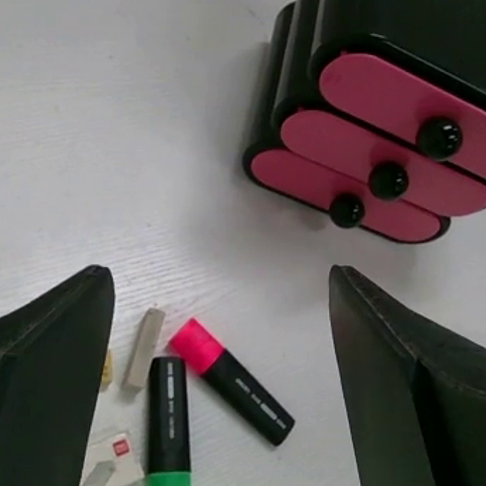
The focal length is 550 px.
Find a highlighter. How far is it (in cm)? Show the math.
Position in the image: (191, 342)
Opposite edges: (180, 329), (286, 435)
Size in the image = √((286 − 180)² + (435 − 329)²) = 150 px
Real size ≈ 10.3 cm
Distance = focal length × real size ÷ size in the image = 550 × 10.3 ÷ 150 = 37.8 cm
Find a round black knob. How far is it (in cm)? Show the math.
Position in the image: (440, 137)
Opposite edges: (423, 122), (454, 153)
Size in the image = √((454 − 423)² + (153 − 122)²) = 44 px
Real size ≈ 2.9 cm
Distance = focal length × real size ÷ size in the image = 550 × 2.9 ÷ 44 = 36.2 cm
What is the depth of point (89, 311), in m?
0.129
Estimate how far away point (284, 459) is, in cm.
38.4
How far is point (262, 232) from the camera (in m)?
0.467
